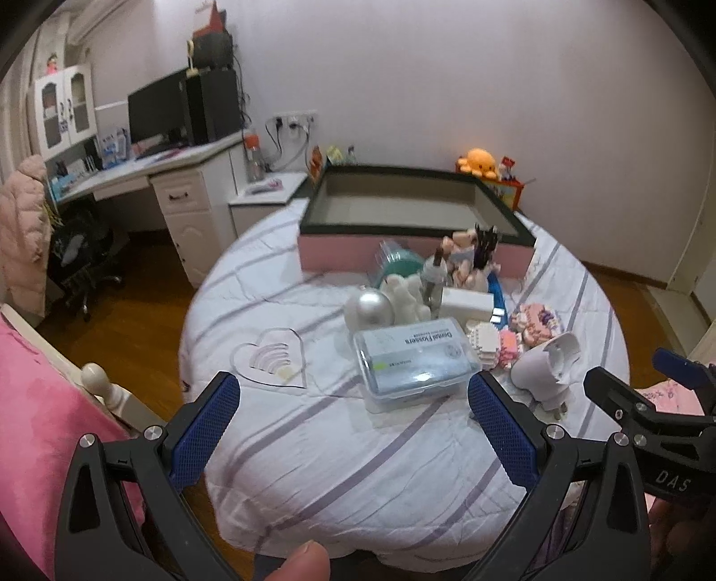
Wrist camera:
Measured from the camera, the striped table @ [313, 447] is 0.170 m away.
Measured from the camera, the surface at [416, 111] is 1.137 m away.
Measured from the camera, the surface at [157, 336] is 1.122 m away.
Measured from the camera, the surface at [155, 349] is 1.066 m away.
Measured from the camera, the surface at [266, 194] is 1.207 m away.
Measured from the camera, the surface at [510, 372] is 0.208 m away.
